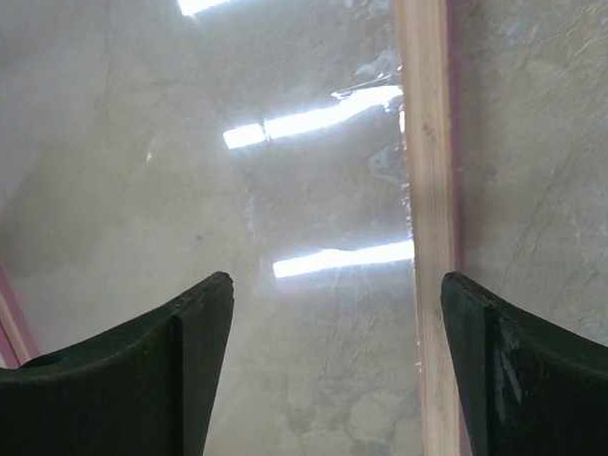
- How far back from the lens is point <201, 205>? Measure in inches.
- Roughly 8.8 in
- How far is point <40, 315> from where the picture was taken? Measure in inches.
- Roughly 12.7 in
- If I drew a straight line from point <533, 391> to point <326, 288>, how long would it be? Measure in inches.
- Roughly 5.4 in
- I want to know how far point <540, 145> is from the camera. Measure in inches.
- Roughly 5.8 in
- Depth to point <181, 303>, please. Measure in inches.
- Roughly 4.4 in
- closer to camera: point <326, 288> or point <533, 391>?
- Point <533, 391>
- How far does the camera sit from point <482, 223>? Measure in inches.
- Roughly 6.5 in
